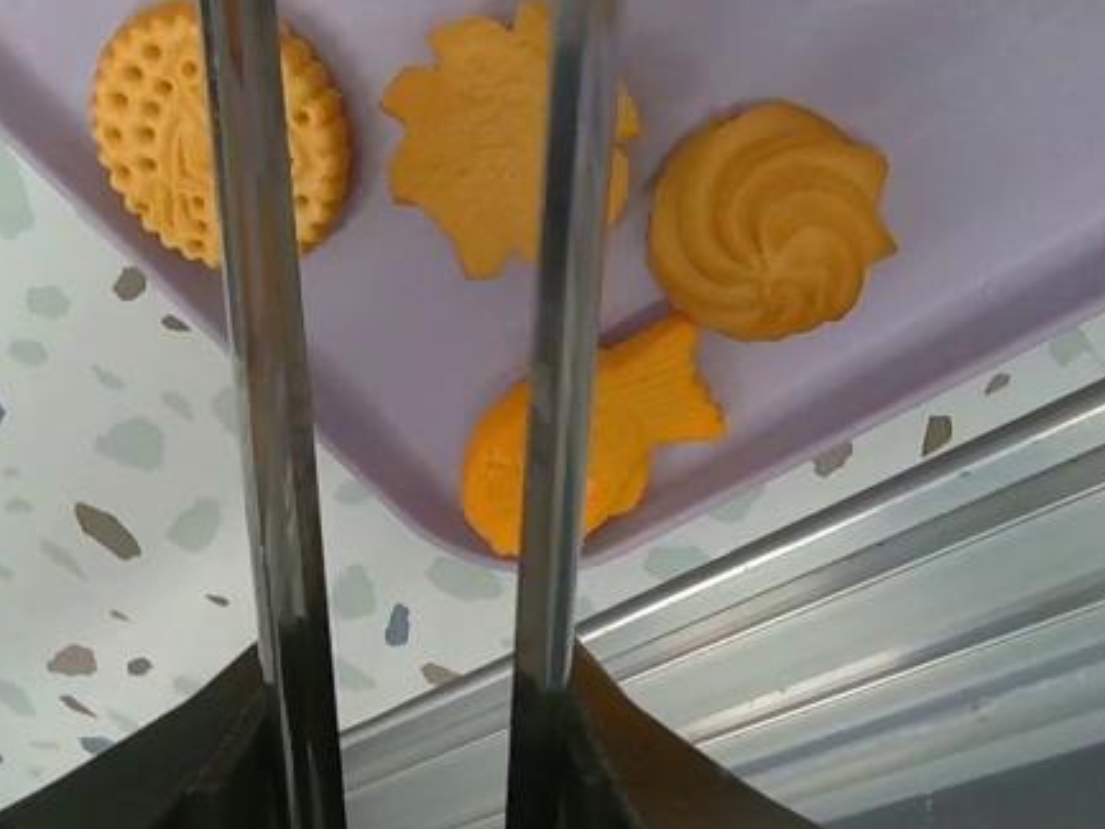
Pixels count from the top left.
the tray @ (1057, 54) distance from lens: 150 millimeters
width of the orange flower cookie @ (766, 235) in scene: 38 millimeters
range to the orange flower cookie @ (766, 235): 162 millimeters
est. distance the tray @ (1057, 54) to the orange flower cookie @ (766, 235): 50 millimeters
